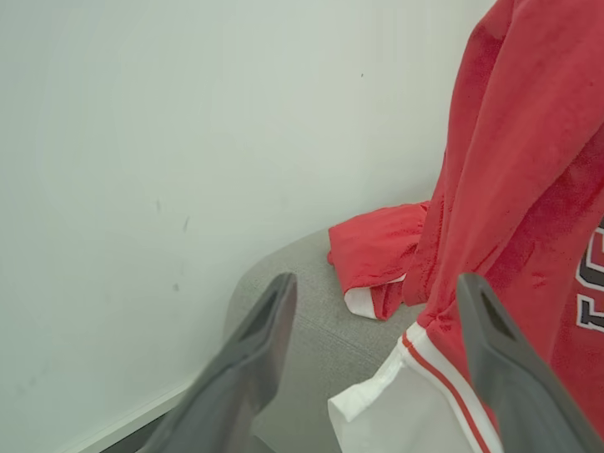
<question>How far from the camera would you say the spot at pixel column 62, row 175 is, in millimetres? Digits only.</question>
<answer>512</answer>
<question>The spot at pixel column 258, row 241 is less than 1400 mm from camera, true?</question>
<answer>Yep.</answer>
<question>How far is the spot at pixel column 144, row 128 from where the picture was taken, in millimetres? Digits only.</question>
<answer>561</answer>
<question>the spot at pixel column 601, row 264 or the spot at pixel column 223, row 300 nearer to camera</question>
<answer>spot at pixel column 601, row 264</answer>
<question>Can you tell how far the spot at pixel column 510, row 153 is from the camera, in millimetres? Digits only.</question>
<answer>171</answer>
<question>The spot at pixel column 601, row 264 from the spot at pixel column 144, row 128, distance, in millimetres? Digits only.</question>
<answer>533</answer>
